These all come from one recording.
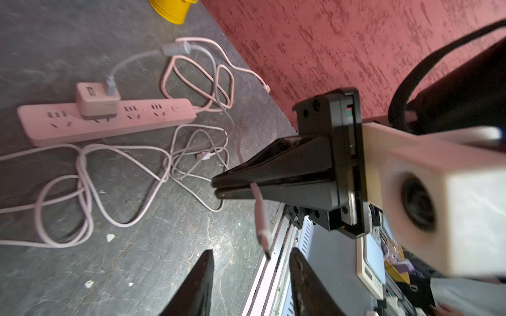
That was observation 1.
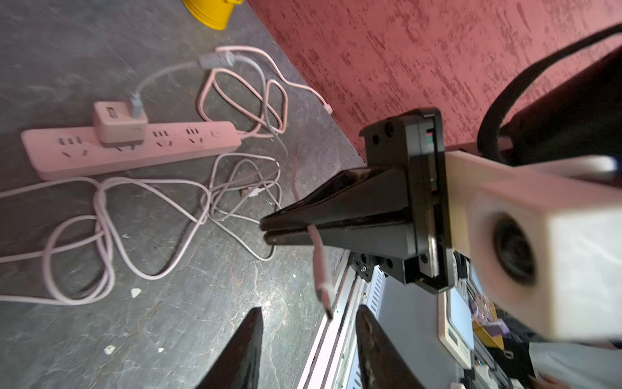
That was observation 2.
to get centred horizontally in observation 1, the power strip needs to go right.
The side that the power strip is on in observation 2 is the left.
